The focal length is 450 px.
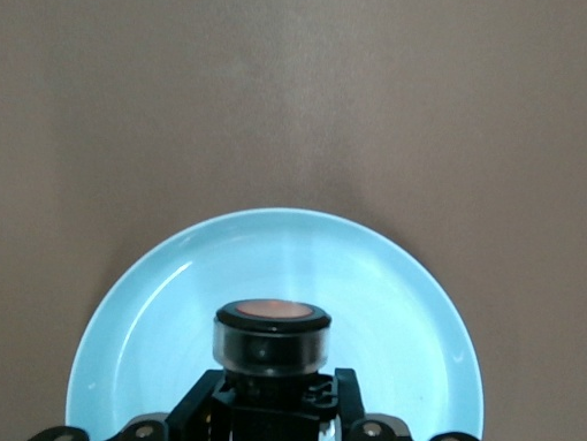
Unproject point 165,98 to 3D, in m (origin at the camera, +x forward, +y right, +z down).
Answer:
(0.218, -0.061, -0.058)

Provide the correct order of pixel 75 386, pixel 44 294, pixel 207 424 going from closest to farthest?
1. pixel 207 424
2. pixel 75 386
3. pixel 44 294

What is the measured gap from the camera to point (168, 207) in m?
0.217

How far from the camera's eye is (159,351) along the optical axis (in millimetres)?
210

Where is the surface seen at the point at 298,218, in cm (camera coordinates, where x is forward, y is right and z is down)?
(20.4, 0.2, -0.1)

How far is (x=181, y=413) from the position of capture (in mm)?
125

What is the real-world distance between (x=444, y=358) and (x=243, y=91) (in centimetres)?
16.1

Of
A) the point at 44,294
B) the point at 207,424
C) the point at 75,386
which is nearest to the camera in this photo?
the point at 207,424

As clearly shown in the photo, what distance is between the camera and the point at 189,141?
0.218 metres

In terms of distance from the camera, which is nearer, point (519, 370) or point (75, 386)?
point (75, 386)

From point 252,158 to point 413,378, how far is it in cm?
13.2

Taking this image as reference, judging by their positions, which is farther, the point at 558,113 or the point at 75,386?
the point at 558,113

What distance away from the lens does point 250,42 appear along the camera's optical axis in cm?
22.0

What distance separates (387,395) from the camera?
0.212 metres

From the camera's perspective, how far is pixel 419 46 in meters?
0.222

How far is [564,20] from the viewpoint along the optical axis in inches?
8.83

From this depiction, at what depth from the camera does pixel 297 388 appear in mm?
131

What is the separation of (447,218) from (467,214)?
11 millimetres

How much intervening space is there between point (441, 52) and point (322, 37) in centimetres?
5.9

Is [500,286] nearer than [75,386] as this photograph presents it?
No

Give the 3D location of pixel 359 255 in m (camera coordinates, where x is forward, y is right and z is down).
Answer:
(0.210, 0.031, 0.016)

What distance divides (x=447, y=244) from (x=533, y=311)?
57 mm

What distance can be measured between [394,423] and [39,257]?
0.592 feet
